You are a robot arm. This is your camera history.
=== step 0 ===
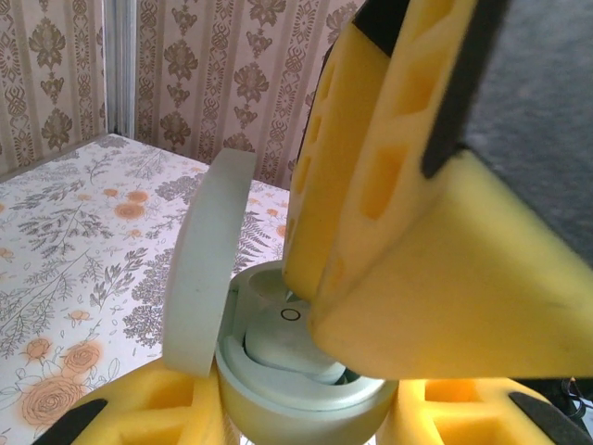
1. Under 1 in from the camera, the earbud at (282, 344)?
No
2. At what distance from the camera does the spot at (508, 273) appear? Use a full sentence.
The camera is separated from the spot at (508, 273) by 1.3 in.
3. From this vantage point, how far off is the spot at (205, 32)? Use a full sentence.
Looking through the camera, the spot at (205, 32) is about 25.4 in away.
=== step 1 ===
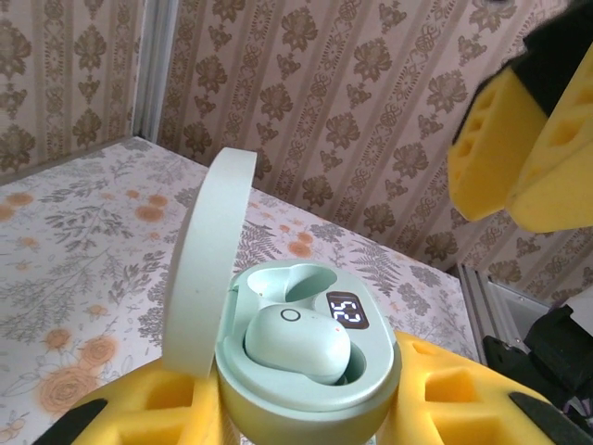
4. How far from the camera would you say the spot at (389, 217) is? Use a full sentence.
Seen from the camera, the spot at (389, 217) lies at a depth of 29.4 in.
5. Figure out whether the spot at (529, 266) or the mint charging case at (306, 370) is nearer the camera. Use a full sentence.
Looking at the mint charging case at (306, 370) and the spot at (529, 266), the camera sits closer to the mint charging case at (306, 370).
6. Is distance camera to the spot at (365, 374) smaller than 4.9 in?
Yes
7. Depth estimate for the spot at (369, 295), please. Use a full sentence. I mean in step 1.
From where the picture was taken, the spot at (369, 295) is about 3.7 in away.
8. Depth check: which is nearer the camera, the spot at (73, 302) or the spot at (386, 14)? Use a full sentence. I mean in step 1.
Depth-wise, of the spot at (73, 302) and the spot at (386, 14), the nearer is the spot at (73, 302).
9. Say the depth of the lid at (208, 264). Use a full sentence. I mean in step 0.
The lid at (208, 264) is at a depth of 2.2 in.
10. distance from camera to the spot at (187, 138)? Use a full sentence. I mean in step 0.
The spot at (187, 138) is at a depth of 29.8 in.
